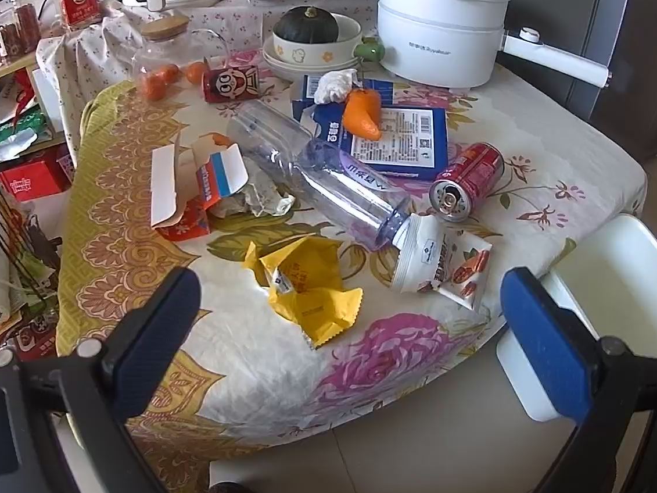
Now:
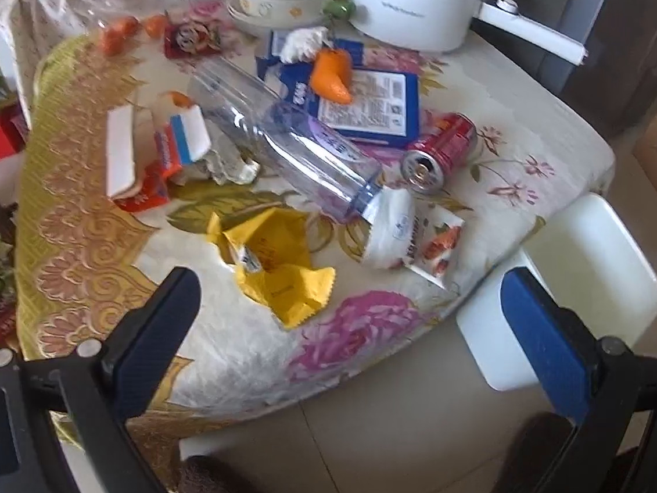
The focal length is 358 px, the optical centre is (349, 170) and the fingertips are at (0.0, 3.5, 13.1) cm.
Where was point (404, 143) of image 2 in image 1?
[433, 174]
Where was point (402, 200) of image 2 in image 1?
[429, 226]
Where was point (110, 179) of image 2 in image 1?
[152, 210]
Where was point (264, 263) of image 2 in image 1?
[296, 285]
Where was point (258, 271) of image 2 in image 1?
[290, 292]
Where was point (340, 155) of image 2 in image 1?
[370, 185]
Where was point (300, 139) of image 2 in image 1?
[332, 173]
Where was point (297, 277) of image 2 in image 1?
[327, 299]
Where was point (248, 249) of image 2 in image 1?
[281, 272]
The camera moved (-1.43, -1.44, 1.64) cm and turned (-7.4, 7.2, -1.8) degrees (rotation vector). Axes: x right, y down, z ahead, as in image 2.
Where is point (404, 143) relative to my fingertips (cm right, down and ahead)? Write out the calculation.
Match in image 1: (433, 174)
Lens distortion: too large to triangulate
Estimated depth ~ 37.4 cm
Right of the camera = (x - centre x) * depth / focal length = (404 - 349) * 37.4 / 358 = 5.7 cm
Down from the camera = (y - centre y) * depth / focal length = (143 - 170) * 37.4 / 358 = -2.8 cm
Offset = (right, down, depth) - fingertips = (5.7, -2.8, 37.4) - (0.0, 3.5, 13.1) = (5.7, -6.3, 24.3) cm
Between the fingers? no
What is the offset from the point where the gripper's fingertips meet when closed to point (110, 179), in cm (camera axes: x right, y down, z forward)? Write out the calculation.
Match in image 1: (152, 210)
Lens distortion: too large to triangulate
Estimated depth ~ 26.6 cm
Right of the camera ~ -21.2 cm
Down from the camera ~ 0.8 cm
Offset = (right, down, depth) - fingertips = (-21.2, 0.8, 26.6) - (0.0, 3.5, 13.1) = (-21.2, -2.7, 13.5) cm
Between the fingers? no
